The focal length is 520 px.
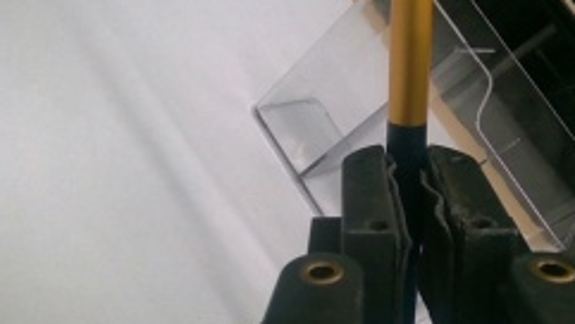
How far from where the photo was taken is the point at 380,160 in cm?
10.3

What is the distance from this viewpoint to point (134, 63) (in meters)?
0.221

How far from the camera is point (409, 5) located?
0.311 feet

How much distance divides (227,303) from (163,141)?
0.067 metres

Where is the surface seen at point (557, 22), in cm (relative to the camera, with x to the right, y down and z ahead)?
(54.1, -28.1, 97.4)

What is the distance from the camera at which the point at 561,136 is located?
0.723ft

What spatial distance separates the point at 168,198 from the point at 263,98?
79mm

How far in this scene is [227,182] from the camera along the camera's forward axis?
0.711 ft

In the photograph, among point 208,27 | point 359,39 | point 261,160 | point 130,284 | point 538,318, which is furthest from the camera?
point 208,27

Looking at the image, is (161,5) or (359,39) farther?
(161,5)

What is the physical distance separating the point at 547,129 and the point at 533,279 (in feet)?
0.604

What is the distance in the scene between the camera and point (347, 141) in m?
0.224

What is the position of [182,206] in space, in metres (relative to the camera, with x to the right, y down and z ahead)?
(-0.037, 0.016, 0.196)

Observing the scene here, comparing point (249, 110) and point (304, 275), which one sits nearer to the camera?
point (304, 275)

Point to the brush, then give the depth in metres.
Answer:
(411,15), 0.095 metres

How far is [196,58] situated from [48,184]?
103mm

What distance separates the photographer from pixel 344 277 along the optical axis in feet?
0.224

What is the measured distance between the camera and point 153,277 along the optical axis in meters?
0.173
